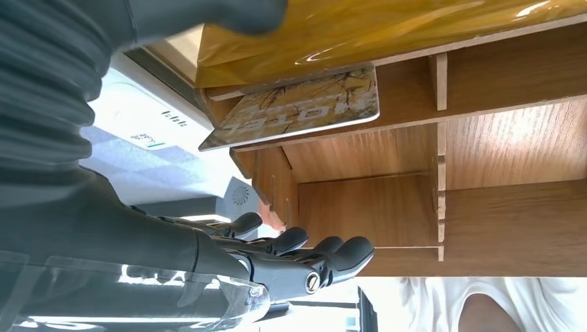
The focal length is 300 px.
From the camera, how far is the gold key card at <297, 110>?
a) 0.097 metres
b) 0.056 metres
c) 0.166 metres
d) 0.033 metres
a
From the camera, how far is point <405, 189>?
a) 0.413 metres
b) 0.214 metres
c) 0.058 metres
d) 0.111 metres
b
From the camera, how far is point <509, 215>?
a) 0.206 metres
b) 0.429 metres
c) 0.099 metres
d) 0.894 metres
a
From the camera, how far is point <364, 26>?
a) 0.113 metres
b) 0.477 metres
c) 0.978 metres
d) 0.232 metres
a
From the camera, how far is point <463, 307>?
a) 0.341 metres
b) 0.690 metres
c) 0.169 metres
b
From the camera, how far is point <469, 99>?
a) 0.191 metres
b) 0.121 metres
b
